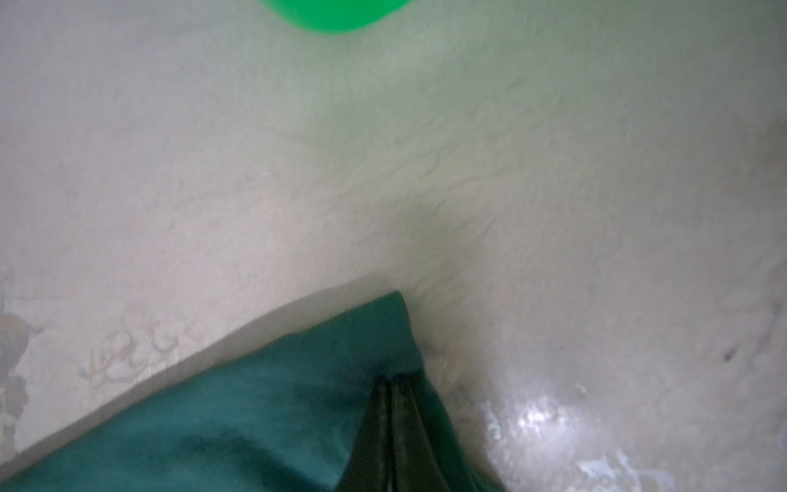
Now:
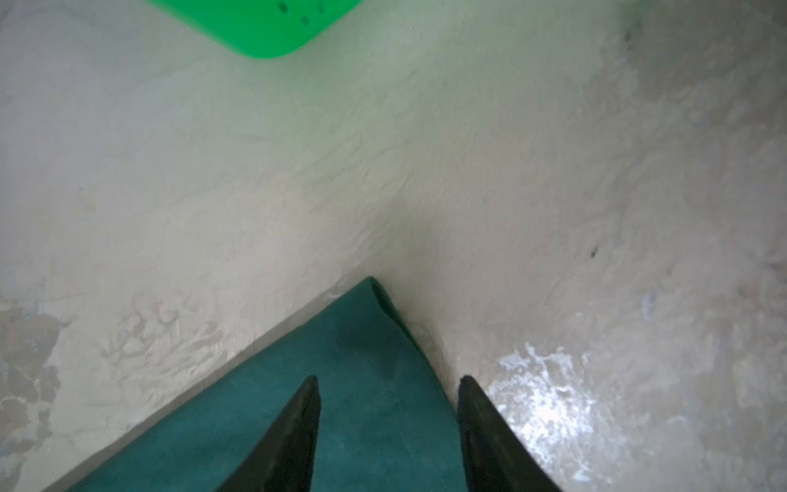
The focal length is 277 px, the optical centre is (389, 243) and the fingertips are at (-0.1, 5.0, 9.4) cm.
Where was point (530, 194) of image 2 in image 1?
[656, 268]
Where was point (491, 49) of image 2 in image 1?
[636, 63]
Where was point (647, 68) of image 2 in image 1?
out of view
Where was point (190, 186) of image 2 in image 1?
[205, 185]
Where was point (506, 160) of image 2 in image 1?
[631, 217]
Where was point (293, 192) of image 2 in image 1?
[339, 215]
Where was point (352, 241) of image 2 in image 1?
[410, 289]
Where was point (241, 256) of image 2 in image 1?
[263, 284]
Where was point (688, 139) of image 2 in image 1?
out of view
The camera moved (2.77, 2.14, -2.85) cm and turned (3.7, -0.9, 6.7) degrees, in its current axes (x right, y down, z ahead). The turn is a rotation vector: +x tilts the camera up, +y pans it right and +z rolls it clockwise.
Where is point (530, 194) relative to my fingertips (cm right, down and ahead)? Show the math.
In image 1: (656, 268)
Lens distortion: small
Without the rotation = (656, 268) rotated by (-3.7, 0.9, -6.7) degrees = (668, 254)
Parallax in x = 668 - 530 = 138 px
Pixels from centre = 668 - 389 = 279 px
Depth = (focal length * move right - pixels from centre * move ahead) / parallax = (277 * 2.77 - 279 * (-2.85)) / 138 = (767.29 - (-795.15)) / 138 = 1562.44 / 138 = 11.3 cm
Right of the camera = (x - centre x) * depth / focal length = (530 - 389) * 11.3 / 277 = 5.8 cm
Down from the camera = (y - centre y) * depth / focal length = (194 - 243) * 11.3 / 277 = -2.0 cm
Offset = (right, down, depth) - fingertips = (5.8, -2.0, 11.3) - (-0.1, 5.0, 9.4) = (5.9, -7.0, 1.9) cm
Between the fingers? no
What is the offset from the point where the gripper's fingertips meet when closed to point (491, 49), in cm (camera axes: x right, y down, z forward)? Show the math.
In image 1: (636, 63)
Lens distortion: small
Without the rotation = (636, 63) rotated by (-3.7, 0.9, -6.7) degrees = (612, 59)
Parallax in x = 612 - 491 = 121 px
Pixels from centre = 612 - 389 = 223 px
Depth = (focal length * move right - pixels from centre * move ahead) / parallax = (277 * 2.77 - 223 * (-2.85)) / 121 = (767.29 - (-635.55)) / 121 = 1402.84 / 121 = 11.6 cm
Right of the camera ≈ 4.3 cm
Down from the camera ≈ -7.6 cm
Offset = (right, down, depth) - fingertips = (4.3, -7.6, 11.6) - (-0.1, 5.0, 9.4) = (4.4, -12.6, 2.2) cm
Between the fingers? no
